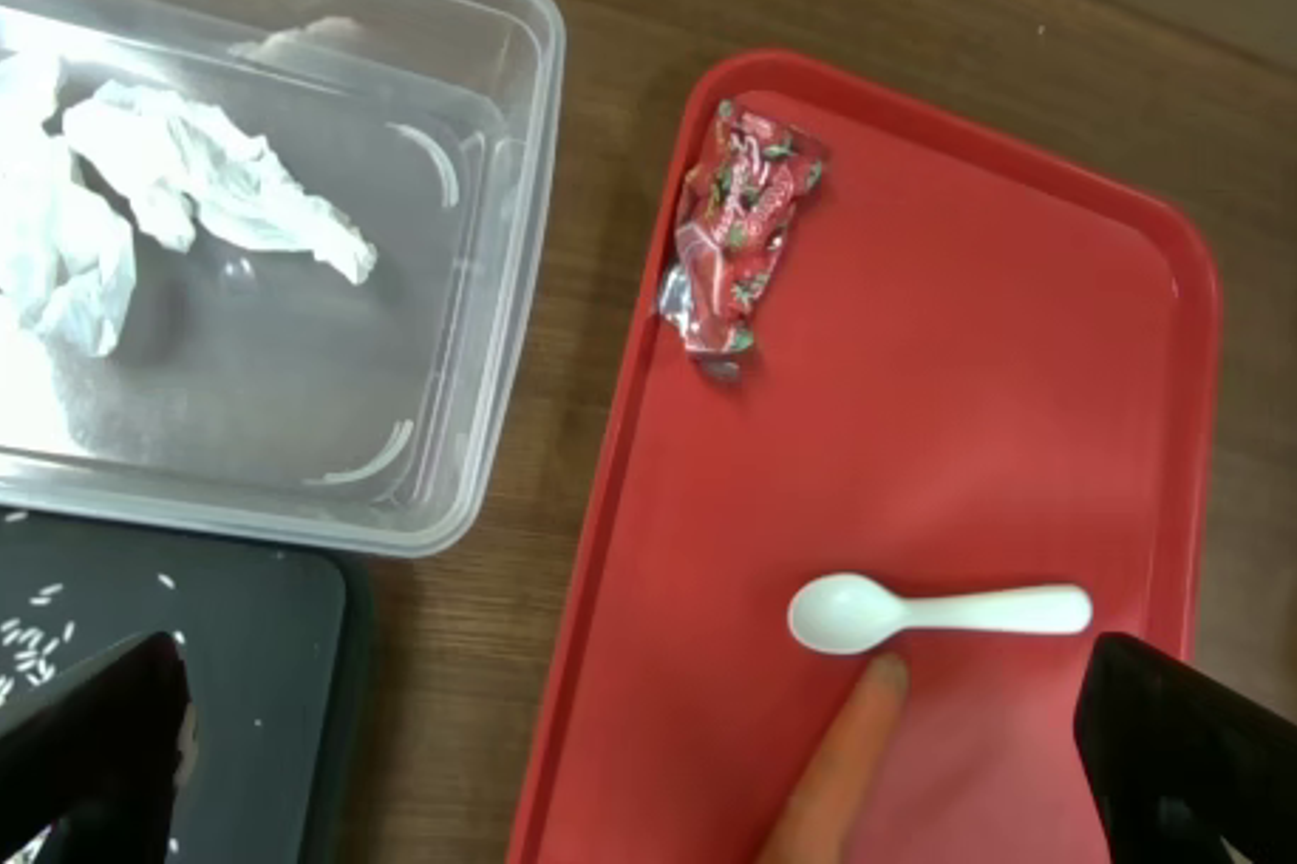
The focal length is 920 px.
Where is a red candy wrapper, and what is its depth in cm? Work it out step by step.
Pixel: (757, 171)
Endpoints: (681, 215), (781, 256)
Span in pixels = sqrt((781 - 681)**2 + (256 - 215)**2) = 108 px
Actual span ~ 4.8 cm
Distance = focal length * actual span / span in pixels = 920 * 4.8 / 108 = 40.9 cm
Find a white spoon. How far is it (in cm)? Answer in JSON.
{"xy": [850, 613], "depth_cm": 38.6}
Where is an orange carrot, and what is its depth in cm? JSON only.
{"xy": [805, 817], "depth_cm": 36.0}
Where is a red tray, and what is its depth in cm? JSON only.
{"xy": [952, 443], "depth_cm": 42.9}
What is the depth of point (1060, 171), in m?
0.459
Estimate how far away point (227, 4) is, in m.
0.339
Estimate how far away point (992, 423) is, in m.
0.437
